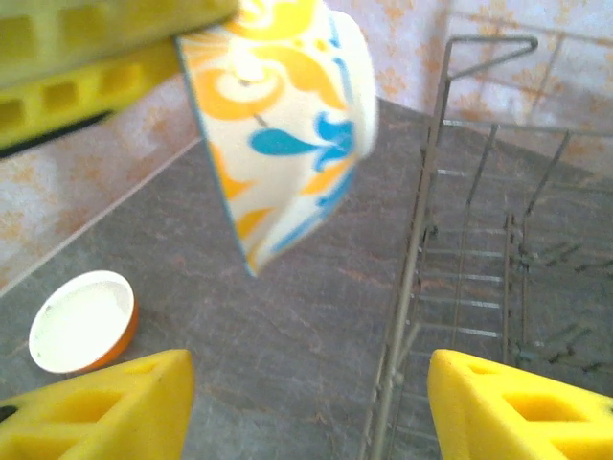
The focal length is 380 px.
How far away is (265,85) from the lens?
9.0 cm

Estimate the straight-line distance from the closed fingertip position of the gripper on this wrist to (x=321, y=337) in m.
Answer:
0.335

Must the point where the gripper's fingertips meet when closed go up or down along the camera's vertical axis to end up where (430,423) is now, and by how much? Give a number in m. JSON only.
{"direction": "down", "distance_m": 0.150}

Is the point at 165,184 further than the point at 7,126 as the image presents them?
Yes

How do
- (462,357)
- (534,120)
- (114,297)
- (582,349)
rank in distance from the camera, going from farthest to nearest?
(534,120) → (114,297) → (582,349) → (462,357)

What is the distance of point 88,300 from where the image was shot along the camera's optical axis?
0.453 meters

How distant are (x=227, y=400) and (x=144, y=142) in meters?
0.474

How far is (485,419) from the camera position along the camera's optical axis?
0.215 ft

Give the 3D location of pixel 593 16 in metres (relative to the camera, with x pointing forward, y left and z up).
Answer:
(0.391, -0.297, 0.221)

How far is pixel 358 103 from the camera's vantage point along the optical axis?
0.113m

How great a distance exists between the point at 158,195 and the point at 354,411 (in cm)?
42.8

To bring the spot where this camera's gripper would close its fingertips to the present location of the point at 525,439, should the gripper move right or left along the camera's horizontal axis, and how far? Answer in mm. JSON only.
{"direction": "right", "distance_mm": 32}

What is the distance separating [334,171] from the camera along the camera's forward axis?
11.3 cm

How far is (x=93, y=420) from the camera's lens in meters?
0.072

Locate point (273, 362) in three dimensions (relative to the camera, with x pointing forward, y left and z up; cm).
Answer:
(40.8, 4.0, -14.8)

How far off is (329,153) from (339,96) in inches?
0.64

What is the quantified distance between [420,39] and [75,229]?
0.629 meters

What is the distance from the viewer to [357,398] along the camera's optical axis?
0.374 meters

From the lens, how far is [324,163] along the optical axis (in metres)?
0.109

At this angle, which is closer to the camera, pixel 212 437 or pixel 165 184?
pixel 212 437

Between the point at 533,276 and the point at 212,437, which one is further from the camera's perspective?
the point at 533,276

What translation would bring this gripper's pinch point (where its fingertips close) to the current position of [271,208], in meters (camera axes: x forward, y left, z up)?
(0.010, 0.011, 0.040)

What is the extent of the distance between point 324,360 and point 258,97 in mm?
359

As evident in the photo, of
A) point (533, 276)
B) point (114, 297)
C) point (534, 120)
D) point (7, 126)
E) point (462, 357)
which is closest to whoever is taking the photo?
point (7, 126)

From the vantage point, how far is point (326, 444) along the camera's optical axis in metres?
0.354

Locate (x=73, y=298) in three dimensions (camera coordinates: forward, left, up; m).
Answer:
(0.446, 0.285, -0.086)

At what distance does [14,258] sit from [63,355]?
0.262 meters
